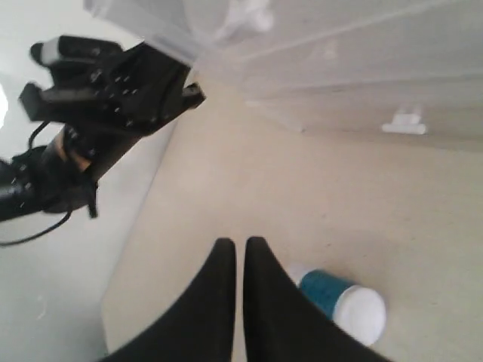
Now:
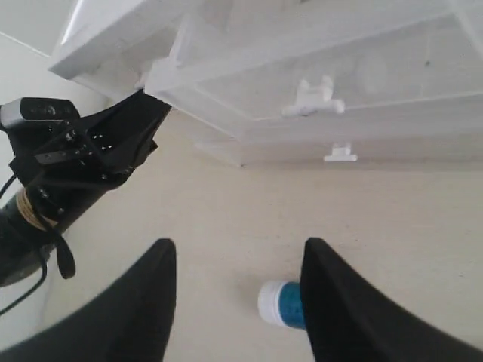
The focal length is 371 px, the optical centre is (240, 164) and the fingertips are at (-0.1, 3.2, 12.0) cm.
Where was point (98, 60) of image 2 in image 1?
out of view
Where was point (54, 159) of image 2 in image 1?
[63, 97]
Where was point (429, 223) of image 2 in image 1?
out of view
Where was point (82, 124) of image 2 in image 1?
[106, 65]
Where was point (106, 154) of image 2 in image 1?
[125, 99]
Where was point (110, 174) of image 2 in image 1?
[135, 121]
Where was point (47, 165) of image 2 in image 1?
[52, 102]
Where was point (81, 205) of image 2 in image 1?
[114, 150]
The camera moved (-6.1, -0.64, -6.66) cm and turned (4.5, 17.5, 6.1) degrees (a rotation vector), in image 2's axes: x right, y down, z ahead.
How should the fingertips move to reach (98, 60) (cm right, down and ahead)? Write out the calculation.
In image 1: out of view, so can't triangulate
Depth by eye: about 28.9 cm
Right of the camera = (x - centre x) * depth / focal length = (98 - 240) * 28.9 / 371 = -11.1 cm
Down from the camera = (y - centre y) * depth / focal length = (60 - 164) * 28.9 / 371 = -8.1 cm
Offset = (right, down, depth) - fingertips = (-11.1, -8.1, 28.9) - (-0.1, 3.2, 12.0) = (-11.0, -11.3, 16.9) cm
If I closed now, would that point be between the fingertips? no
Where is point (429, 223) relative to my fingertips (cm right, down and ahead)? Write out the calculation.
In image 1: out of view, so can't triangulate
Depth by eye: about 28.1 cm
Right of the camera = (x - centre x) * depth / focal length = (429 - 240) * 28.1 / 371 = 14.3 cm
Down from the camera = (y - centre y) * depth / focal length = (223 - 164) * 28.1 / 371 = 4.5 cm
Offset = (right, down, depth) - fingertips = (14.3, 4.5, 28.1) - (-0.1, 3.2, 12.0) = (14.4, 1.3, 16.1) cm
If I closed now, would that point be between the fingertips? no
